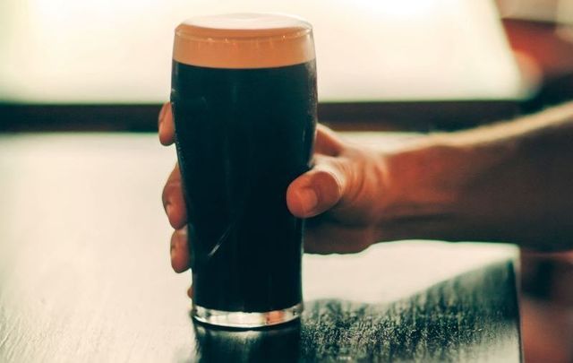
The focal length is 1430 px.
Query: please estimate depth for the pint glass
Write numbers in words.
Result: Seventy-two centimetres
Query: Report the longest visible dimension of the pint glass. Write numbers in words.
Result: Sixteen centimetres
